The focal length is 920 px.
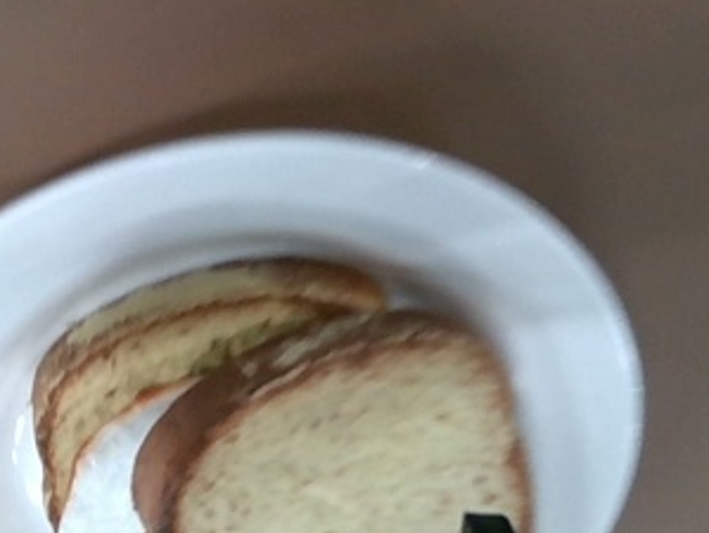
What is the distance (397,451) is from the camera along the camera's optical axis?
237mm

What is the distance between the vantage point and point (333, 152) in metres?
0.21

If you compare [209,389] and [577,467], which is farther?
[577,467]

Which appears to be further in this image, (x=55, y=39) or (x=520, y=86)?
(x=520, y=86)

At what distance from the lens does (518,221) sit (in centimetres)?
22.9

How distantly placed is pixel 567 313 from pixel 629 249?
4.8 centimetres

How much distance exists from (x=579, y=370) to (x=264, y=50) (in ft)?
0.41

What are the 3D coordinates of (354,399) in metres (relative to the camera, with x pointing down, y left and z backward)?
(0.032, 0.001, -0.227)

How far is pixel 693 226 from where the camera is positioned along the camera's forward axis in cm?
29.0

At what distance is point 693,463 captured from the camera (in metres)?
0.34

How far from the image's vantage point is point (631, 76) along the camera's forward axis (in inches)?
10.14

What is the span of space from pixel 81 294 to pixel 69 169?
32 millimetres

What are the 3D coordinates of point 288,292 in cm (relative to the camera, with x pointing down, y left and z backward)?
(0.6, 1.7, -23.6)

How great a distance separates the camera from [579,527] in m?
0.29

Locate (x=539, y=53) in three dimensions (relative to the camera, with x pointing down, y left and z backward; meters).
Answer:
(-0.057, -0.049, -0.246)

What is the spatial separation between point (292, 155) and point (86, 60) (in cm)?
5.7

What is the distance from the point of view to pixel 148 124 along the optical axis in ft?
0.75

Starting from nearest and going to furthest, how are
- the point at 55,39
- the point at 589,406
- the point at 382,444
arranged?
the point at 55,39
the point at 382,444
the point at 589,406

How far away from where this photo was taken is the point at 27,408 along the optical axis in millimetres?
248

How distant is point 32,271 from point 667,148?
18.0 cm

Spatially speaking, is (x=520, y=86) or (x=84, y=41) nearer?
(x=84, y=41)

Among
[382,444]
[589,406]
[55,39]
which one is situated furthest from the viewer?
[589,406]

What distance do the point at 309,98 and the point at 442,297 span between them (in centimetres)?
6.5
